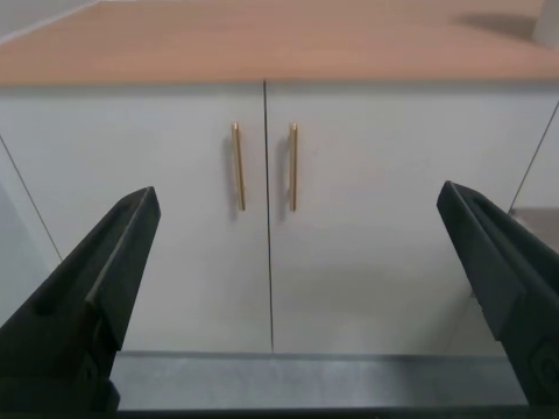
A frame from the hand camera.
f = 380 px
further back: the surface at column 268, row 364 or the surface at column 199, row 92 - the surface at column 268, row 364
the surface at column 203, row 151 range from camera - 57.4 cm
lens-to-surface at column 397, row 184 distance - 61.1 cm
